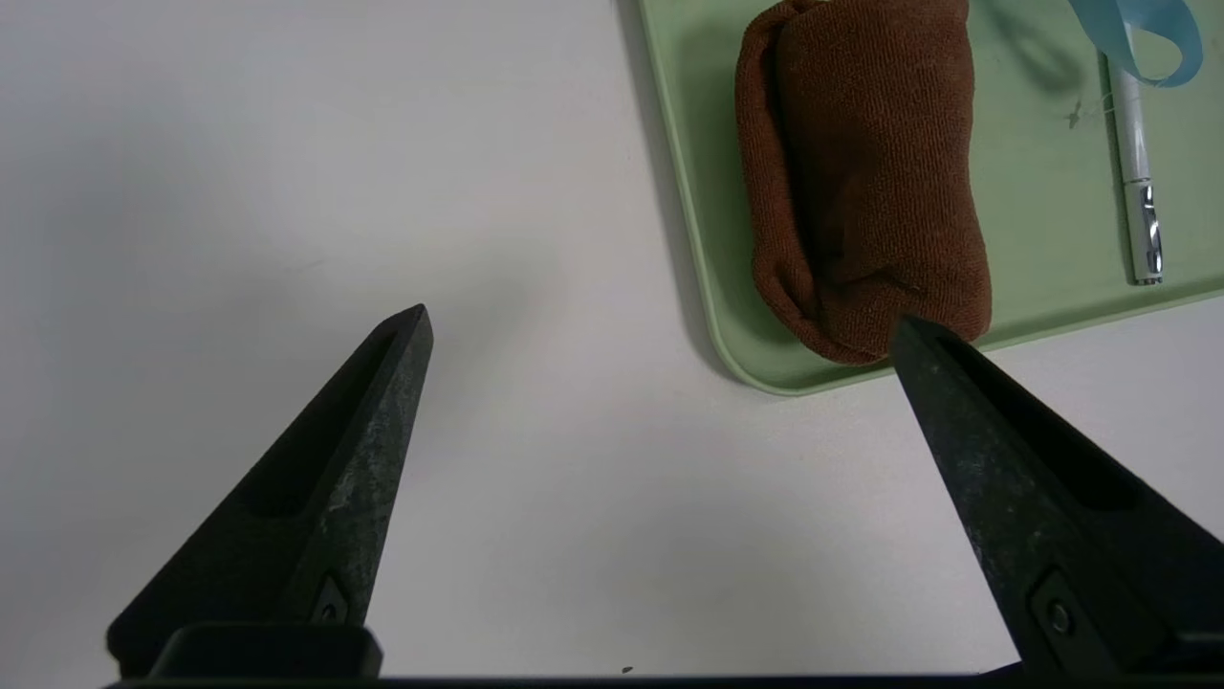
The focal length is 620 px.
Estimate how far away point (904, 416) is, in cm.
26.8
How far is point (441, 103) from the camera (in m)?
0.24
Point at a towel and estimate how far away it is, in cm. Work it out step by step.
Pixel: (866, 181)
Endpoints: (747, 189), (968, 172)
Size in the image = sqrt((968 - 747)^2 + (189 - 172)^2) = 222 px
Real size: about 7.2 cm
Distance = focal length * real size / size in the image = 620 * 7.2 / 222 = 20.1 cm
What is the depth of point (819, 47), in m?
0.20
